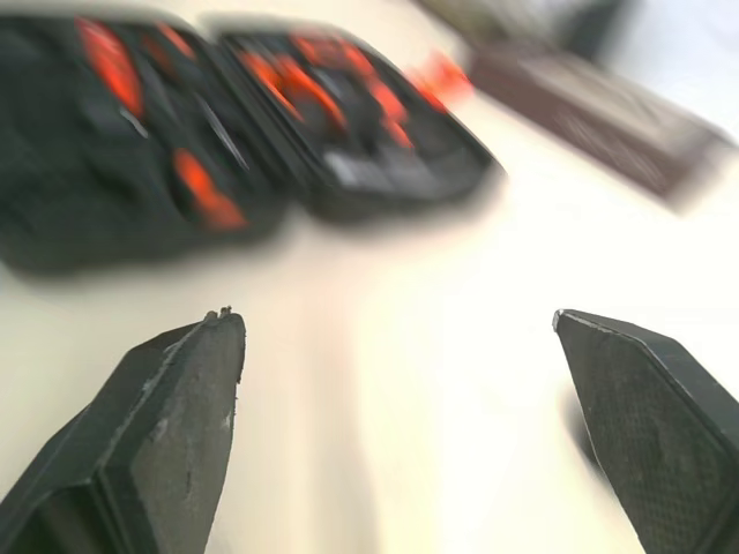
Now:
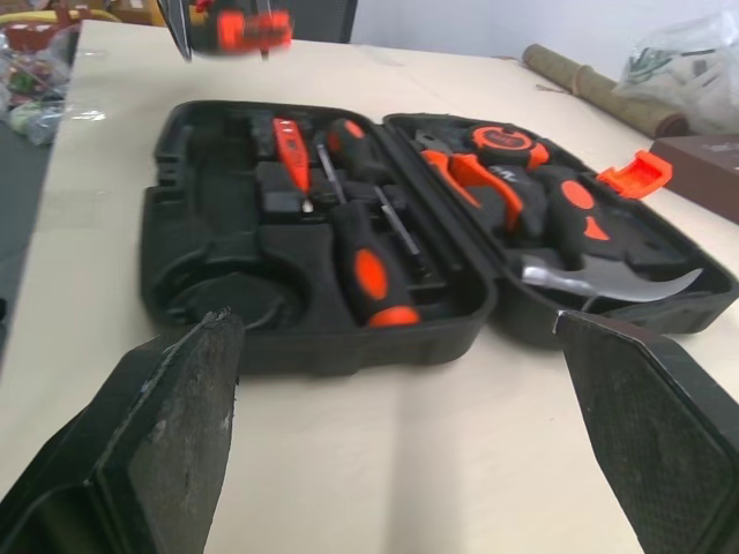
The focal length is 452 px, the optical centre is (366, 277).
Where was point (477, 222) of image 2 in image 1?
[295, 132]
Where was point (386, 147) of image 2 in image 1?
[216, 65]
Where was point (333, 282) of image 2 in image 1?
[166, 191]
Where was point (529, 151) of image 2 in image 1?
[354, 65]
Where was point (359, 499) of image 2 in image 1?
hidden
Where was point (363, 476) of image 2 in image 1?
hidden
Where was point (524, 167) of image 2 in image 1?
[348, 81]
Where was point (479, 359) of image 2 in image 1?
[302, 244]
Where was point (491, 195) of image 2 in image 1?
[315, 108]
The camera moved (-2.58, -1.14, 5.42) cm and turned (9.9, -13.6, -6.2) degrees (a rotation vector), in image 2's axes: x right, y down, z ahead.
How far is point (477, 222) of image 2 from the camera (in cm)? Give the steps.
In image 1: (295, 132)
Lens distortion: small
Without the rotation = (295, 132) rotated by (-9.9, 13.6, 6.2) degrees = (415, 214)
Shift in x = 415 - 477 = -62 px
Pixels from centre = 415 - 366 = 49 px
Depth = (focal length * move right - pixels from centre * move ahead) / shift = (452 * (-2.58) - 49 * 5.42) / (-62) = (-1166.16 - 265.58) / (-62) = -1431.74 / (-62) = 23.1 cm
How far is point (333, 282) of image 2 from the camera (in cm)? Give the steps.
In image 1: (166, 191)
Lens distortion: small
Without the rotation = (166, 191) rotated by (-9.9, 13.6, 6.2) degrees = (292, 260)
Shift in x = 292 - 333 = -41 px
Pixels from centre = 292 - 366 = -74 px
Depth = (focal length * move right - pixels from centre * move ahead) / shift = (452 * (-2.58) - (-74) * 5.42) / (-41) = (-1166.16 - (-401.08)) / (-41) = -765.08 / (-41) = 18.7 cm
